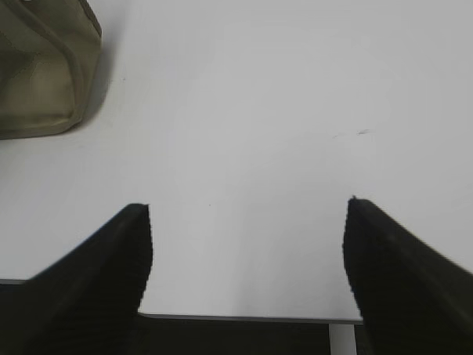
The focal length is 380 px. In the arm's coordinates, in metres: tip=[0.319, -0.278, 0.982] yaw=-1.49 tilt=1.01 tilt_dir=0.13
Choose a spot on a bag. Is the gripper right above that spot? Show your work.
Bag: at (49, 26)
Where the gripper would land: (265, 339)
Error right in the image ≈ -0.196 m
Error up in the image ≈ 0.266 m
Image right, in the arm's axes = (cos(yaw), sin(yaw)) = (cos(-1.49), sin(-1.49)) = (0.081, -0.997)
Image up, in the arm's axes = (-sin(yaw), cos(yaw)) = (0.997, 0.081)
Move = error right * image right + error up * image up = -0.196 * (0.081, -0.997) + 0.266 * (0.997, 0.081) = (0.249, 0.217) m
Target = tip + move = (0.319, -0.278) + (0.249, 0.217) = (0.568, -0.061) m
Length of the move = sqrt(0.249^2 + 0.217^2) = 0.330 m
Lined up (within 0.02 m)? 0.330 >= 0.02, so no
